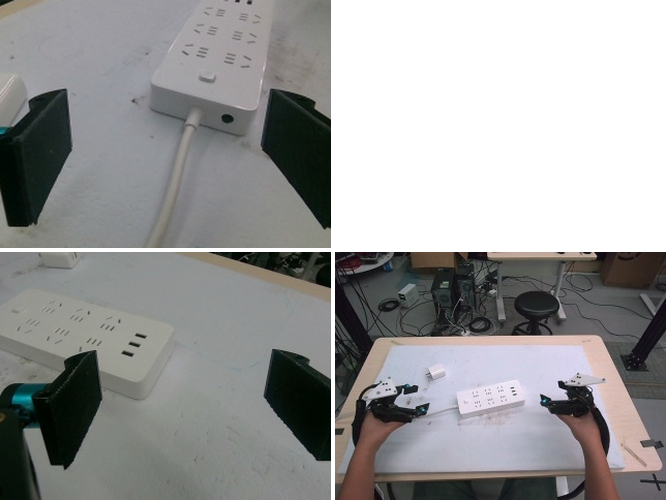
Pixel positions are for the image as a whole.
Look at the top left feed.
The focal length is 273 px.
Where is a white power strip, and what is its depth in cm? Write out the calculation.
Position in the image: (216, 58)
Opposite edges: (174, 42), (263, 69)
Size in the image = √((263 - 174)² + (69 - 42)²) = 93 px
Real size ≈ 8.5 cm
Distance = focal length × real size / size in the image = 273 × 8.5 / 93 = 25.0 cm
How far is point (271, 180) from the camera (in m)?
0.19
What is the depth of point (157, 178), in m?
0.19
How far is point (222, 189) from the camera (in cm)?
18.6
